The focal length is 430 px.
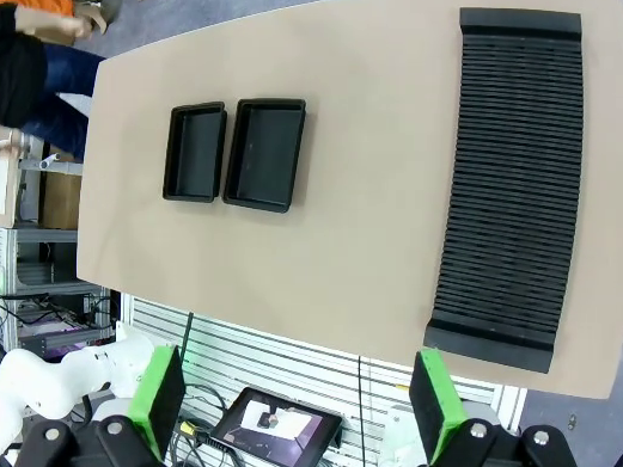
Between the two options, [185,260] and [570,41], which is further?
[185,260]

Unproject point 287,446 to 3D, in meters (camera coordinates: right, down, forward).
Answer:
(-0.043, 0.416, 0.768)

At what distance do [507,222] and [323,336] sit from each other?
341 millimetres

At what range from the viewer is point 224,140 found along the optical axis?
0.78m

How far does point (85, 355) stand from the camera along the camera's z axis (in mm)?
908

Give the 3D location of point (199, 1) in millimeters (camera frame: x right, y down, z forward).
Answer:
(-582, -1236, 1992)

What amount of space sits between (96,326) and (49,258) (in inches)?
21.82

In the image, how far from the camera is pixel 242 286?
76.6 cm

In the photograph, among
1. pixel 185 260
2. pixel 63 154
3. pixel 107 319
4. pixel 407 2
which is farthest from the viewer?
pixel 107 319

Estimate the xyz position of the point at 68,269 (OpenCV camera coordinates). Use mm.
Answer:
(-1425, 208, 2237)

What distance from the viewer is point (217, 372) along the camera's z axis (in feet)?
3.18

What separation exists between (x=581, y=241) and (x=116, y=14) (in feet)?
9.44

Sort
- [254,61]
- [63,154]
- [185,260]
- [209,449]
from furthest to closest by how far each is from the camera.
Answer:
[63,154] → [209,449] → [185,260] → [254,61]

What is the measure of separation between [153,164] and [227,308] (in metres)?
0.36

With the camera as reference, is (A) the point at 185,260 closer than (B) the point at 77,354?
Yes

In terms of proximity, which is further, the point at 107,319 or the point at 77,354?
the point at 107,319

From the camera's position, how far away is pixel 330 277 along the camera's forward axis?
2.242ft

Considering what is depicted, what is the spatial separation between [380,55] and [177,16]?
188.5 cm

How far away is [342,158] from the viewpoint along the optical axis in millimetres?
676

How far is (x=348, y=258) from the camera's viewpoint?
669 mm

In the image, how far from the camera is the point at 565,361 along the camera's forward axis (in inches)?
19.87

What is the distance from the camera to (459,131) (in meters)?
0.57

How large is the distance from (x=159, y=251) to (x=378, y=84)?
557 millimetres
